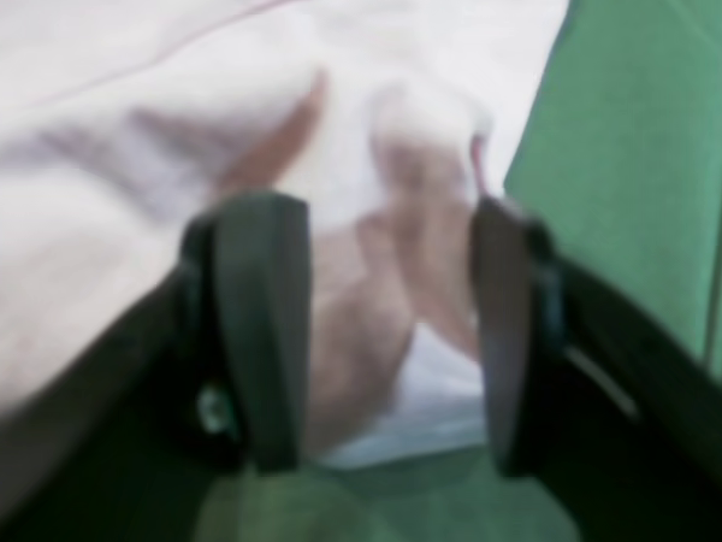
* **the surface at (112, 451) range from camera:** 73 millimetres.
* **depth reading for the surface at (27, 122):** 172 millimetres.
* **the surface at (607, 352) camera distance:** 78 millimetres.
* **lens-to-surface at (620, 330) distance:** 82 millimetres.
* **the surface at (351, 221)-the surface at (77, 453) closer to camera:** The surface at (77, 453).
* **estimated depth of the surface at (389, 492):** 174 millimetres.
